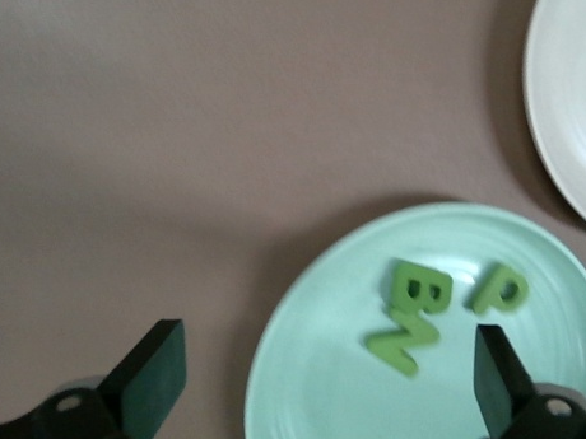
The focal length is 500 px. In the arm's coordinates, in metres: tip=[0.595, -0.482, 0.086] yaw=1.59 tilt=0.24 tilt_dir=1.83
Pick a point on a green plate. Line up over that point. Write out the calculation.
Green plate: pixel (325, 400)
Spot straight below the gripper: (306, 291)
Error right in the image: about 0.010 m
Error up in the image: about -0.062 m
Image right, in the arm's axes = (cos(yaw), sin(yaw)) = (cos(1.59), sin(1.59)) = (-0.019, 1.000)
Image up, in the arm's axes = (-sin(yaw), cos(yaw)) = (-1.000, -0.019)
Move = error right * image right + error up * image up = 0.010 * (-0.019, 1.000) + (-0.062) * (-1.000, -0.019) = (0.062, 0.011) m
Target = tip + move = (0.595, -0.482) + (0.062, 0.011) = (0.657, -0.471) m
Length of the move = sqrt(0.062^2 + 0.011^2) = 0.063 m
Lined up to begin with (within 0.02 m)? 0.063 >= 0.02, so no
